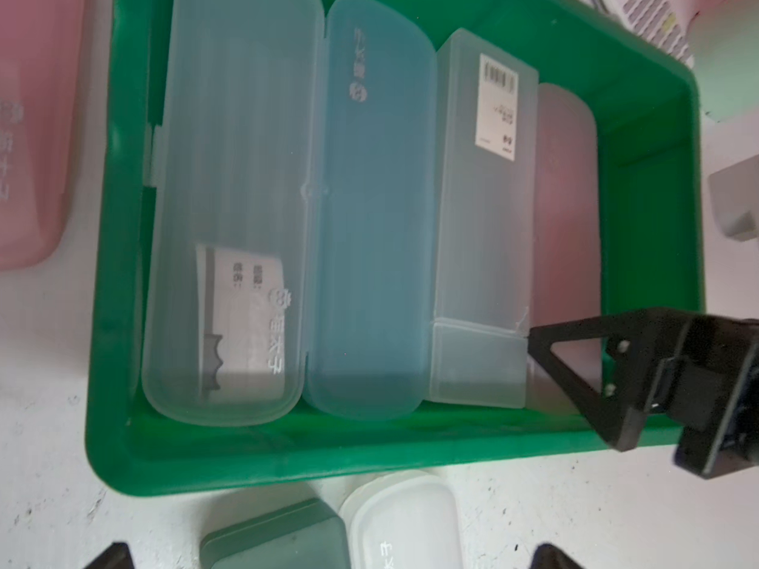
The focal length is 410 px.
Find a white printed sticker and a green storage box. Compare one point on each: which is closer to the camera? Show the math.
White printed sticker: at (498, 79), depth: about 25.4 cm
Green storage box: at (154, 455), depth: about 13.8 cm
Compare the depths: 13.8 < 25.4
Answer: green storage box
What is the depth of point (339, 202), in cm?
21.1
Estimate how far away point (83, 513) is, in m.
0.175
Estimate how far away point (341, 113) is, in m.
0.212
